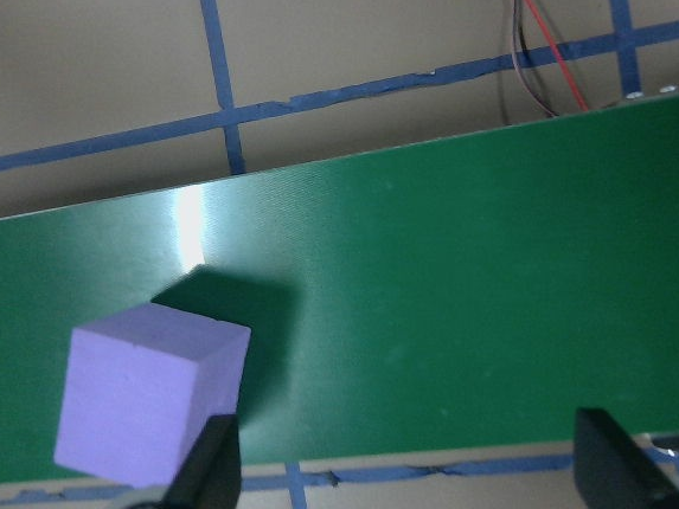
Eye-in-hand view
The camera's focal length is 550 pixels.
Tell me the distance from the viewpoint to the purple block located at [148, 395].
I'd say 23.7 cm.
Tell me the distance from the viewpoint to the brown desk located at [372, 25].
I'd say 32.7 cm.
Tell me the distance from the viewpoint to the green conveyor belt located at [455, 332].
I'd say 26.5 cm.
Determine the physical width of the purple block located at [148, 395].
I'd estimate 8.0 cm.
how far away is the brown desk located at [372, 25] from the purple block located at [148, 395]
23.4 cm or so.
